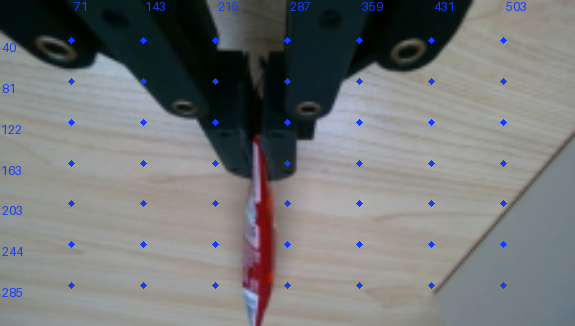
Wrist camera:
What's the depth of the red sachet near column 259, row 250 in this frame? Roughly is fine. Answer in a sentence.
The depth of the red sachet near column 259, row 250 is 4 inches.
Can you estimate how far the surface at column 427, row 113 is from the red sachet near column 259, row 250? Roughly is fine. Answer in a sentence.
The estimated distance from the surface at column 427, row 113 to the red sachet near column 259, row 250 is 3 inches.
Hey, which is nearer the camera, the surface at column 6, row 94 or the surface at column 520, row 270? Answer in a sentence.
Between the surface at column 6, row 94 and the surface at column 520, row 270, the one that comes first in depth is the surface at column 6, row 94.
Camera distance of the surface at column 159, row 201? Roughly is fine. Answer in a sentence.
Seen from the camera, the surface at column 159, row 201 lies at a depth of 6 inches.
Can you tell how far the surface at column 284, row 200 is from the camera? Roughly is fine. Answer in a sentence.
Looking through the camera, the surface at column 284, row 200 is about 6 inches away.
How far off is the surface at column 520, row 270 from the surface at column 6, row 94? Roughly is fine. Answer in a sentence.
The estimated distance from the surface at column 520, row 270 to the surface at column 6, row 94 is 9 inches.
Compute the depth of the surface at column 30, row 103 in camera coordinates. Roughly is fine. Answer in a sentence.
The image puts the surface at column 30, row 103 at a depth of 5 inches.
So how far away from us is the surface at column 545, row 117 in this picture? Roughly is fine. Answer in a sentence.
Relative to the camera, the surface at column 545, row 117 sits at a depth of 5 inches.
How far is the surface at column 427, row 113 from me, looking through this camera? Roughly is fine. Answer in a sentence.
Measured from the camera, the surface at column 427, row 113 is 5 inches away.
